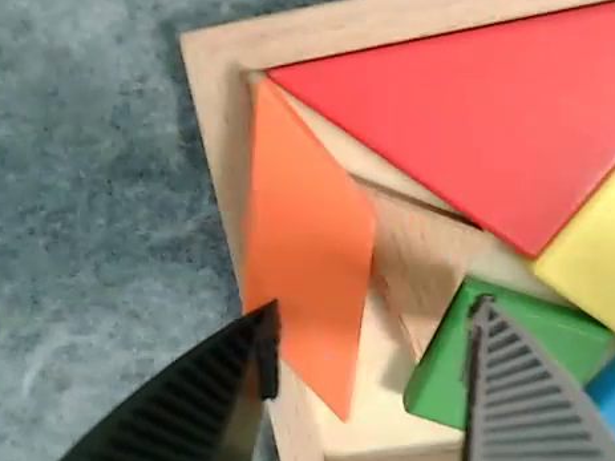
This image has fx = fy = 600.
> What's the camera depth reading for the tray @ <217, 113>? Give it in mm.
Maybe 123 millimeters.
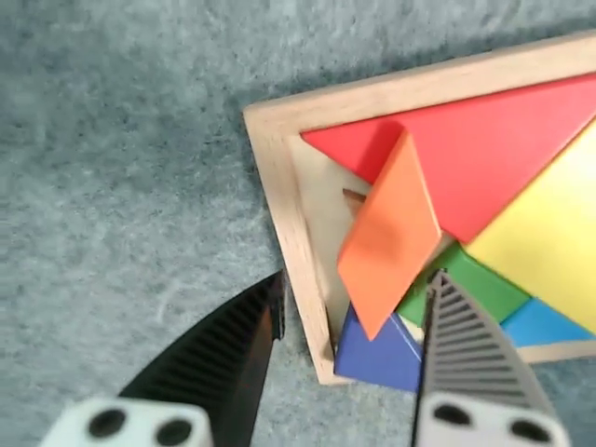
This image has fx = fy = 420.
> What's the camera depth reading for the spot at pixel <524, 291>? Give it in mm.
Maybe 156 millimeters.
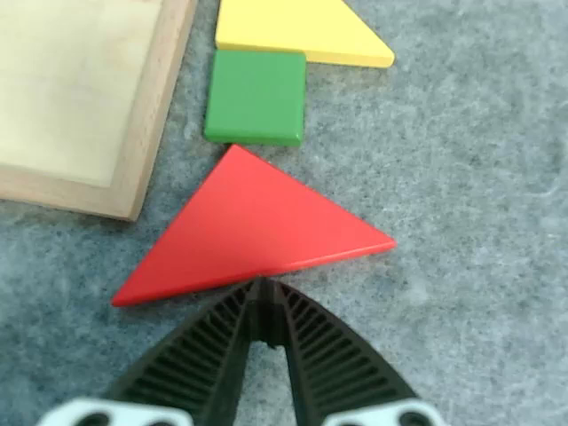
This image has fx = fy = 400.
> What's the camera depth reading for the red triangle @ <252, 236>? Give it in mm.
Maybe 130 millimeters.
